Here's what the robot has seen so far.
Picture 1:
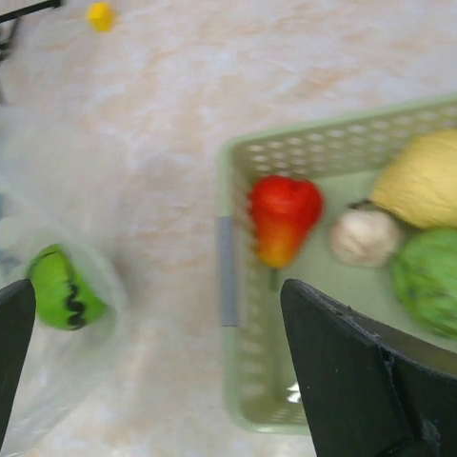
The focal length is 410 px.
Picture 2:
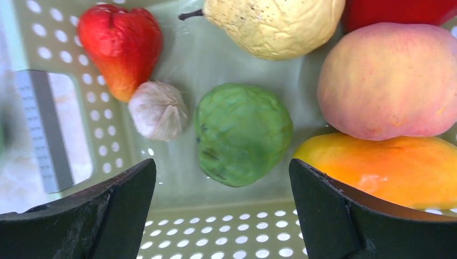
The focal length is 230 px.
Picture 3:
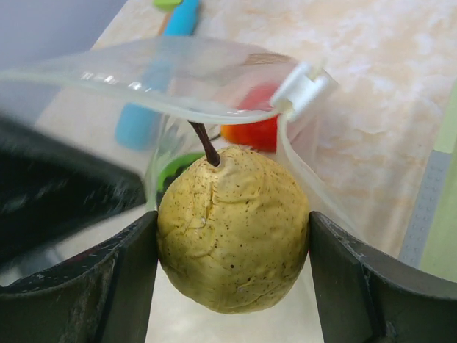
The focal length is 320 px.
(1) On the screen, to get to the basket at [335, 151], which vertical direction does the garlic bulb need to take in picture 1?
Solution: up
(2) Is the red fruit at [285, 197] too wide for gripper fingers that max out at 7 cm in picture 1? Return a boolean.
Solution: false
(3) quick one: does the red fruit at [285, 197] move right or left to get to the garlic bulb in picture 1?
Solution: right
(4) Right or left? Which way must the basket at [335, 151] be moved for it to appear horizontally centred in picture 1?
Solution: left
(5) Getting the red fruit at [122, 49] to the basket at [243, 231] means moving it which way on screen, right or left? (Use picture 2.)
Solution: right
